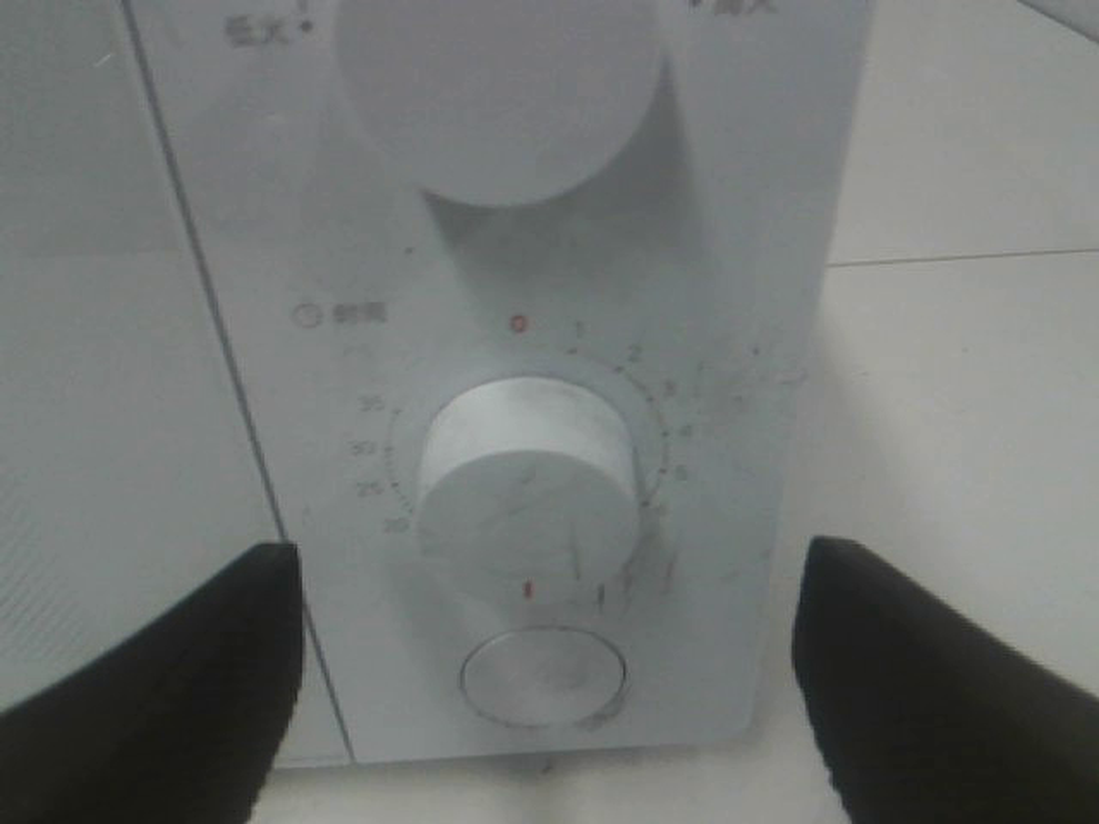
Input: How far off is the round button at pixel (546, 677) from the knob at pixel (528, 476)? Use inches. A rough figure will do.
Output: The distance is about 3 inches.
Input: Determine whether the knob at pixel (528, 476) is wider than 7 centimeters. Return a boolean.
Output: false
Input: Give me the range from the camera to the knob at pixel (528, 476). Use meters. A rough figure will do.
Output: I'd estimate 0.13 meters.
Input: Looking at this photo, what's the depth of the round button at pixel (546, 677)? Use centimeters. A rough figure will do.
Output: The camera is 19 centimeters from the round button at pixel (546, 677).
